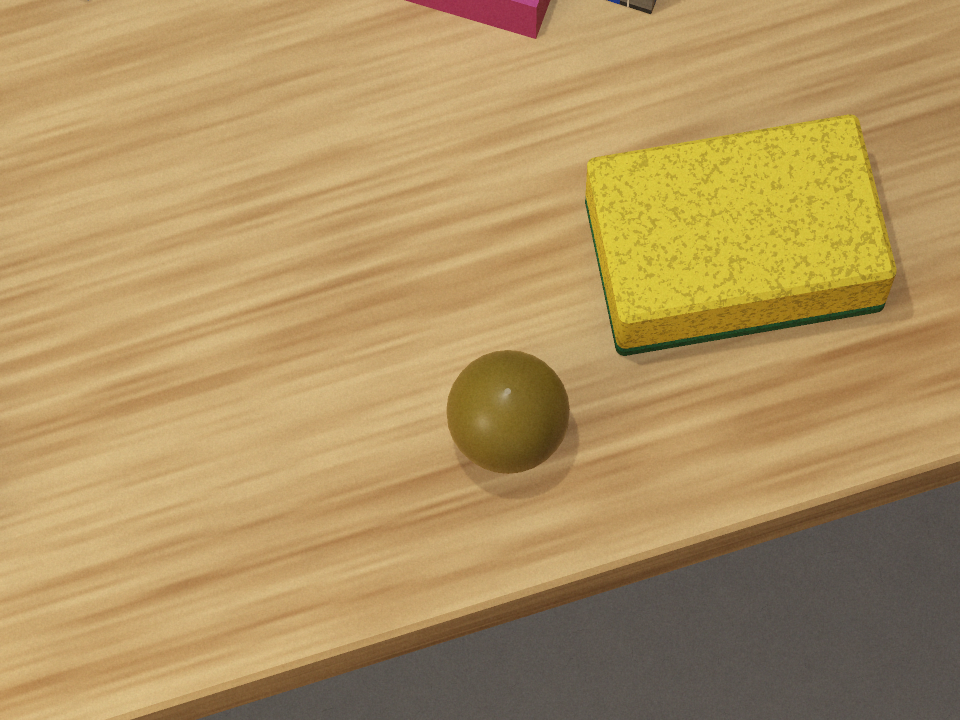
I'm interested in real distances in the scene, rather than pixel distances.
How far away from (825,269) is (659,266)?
54 millimetres

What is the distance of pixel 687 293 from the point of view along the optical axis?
0.842 metres

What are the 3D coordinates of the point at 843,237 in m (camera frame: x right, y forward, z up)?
(0.118, 0.848, 0.040)

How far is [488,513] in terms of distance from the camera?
2.797 feet

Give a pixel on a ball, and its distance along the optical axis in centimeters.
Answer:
[508,411], 82.3 centimeters

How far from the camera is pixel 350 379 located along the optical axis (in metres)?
0.869

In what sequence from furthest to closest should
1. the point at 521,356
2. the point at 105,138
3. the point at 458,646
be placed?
the point at 458,646, the point at 105,138, the point at 521,356

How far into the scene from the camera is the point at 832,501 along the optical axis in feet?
2.806

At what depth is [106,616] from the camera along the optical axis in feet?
2.764

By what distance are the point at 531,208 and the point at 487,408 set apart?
9.4cm

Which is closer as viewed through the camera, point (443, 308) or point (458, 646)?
point (443, 308)

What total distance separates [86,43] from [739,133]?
232 millimetres

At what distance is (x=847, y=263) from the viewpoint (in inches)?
33.26

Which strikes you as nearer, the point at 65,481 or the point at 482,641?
the point at 65,481

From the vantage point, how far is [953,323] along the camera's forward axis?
34.36 inches

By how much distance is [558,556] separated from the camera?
33.35 inches

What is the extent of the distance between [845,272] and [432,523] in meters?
0.157

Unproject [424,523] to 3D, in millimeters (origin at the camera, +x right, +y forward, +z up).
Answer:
(-18, 852, -53)
